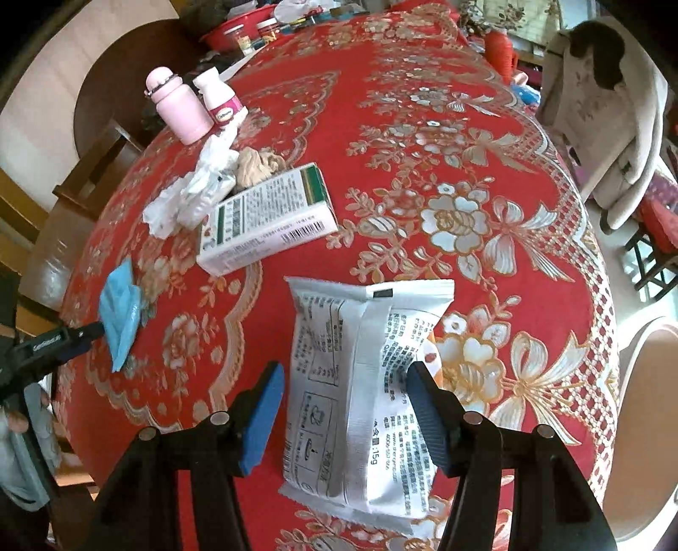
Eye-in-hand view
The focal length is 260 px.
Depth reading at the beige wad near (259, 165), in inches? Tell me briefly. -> Looks like 7.1 inches.
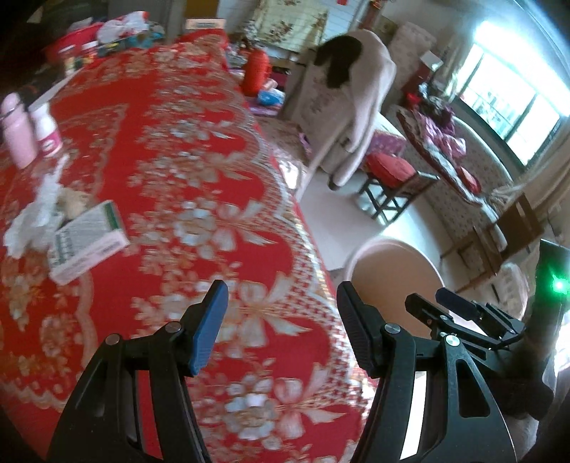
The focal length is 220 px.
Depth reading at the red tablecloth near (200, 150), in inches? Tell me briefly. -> Looks like 12.1 inches.
